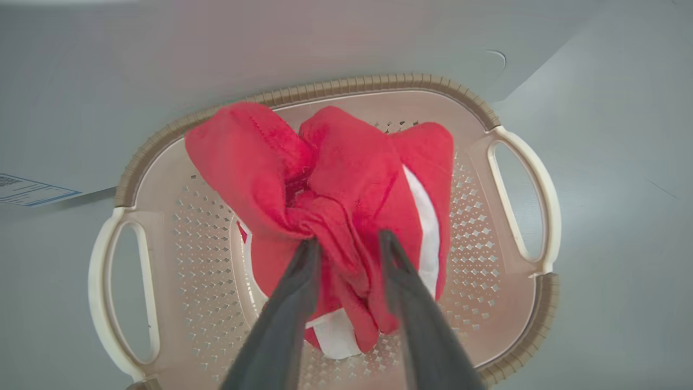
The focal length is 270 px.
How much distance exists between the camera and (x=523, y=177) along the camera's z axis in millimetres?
362
